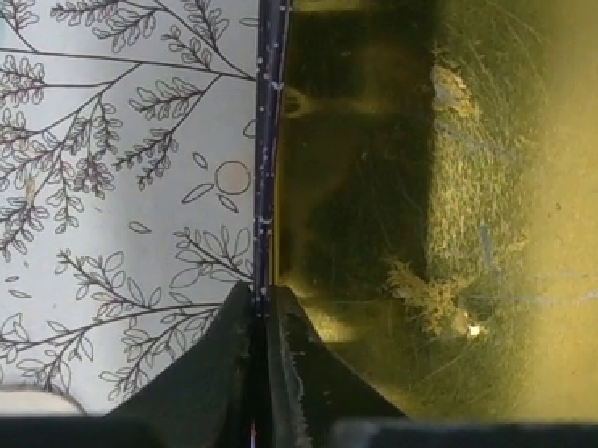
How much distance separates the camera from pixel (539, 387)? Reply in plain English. In camera coordinates, pixel (539, 387) has a depth of 185 mm.
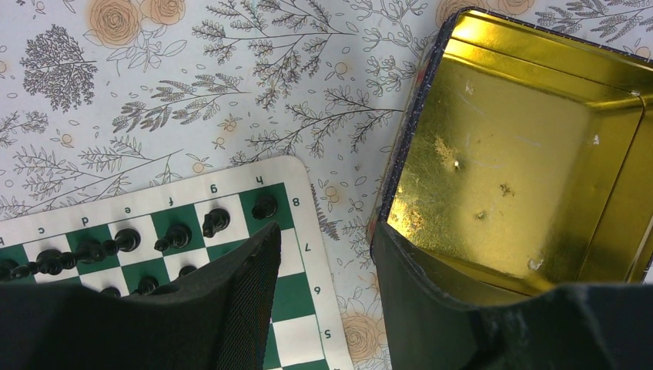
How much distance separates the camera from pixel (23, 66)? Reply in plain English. In camera coordinates, pixel (23, 66) has a depth of 256 mm.
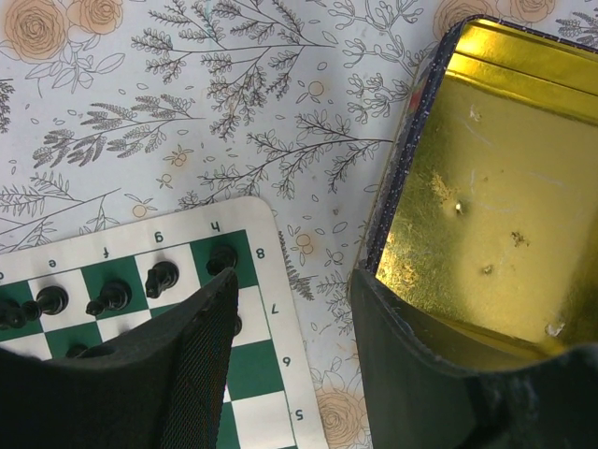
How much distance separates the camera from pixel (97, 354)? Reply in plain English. In camera coordinates, pixel (97, 354) has a depth of 74 mm.
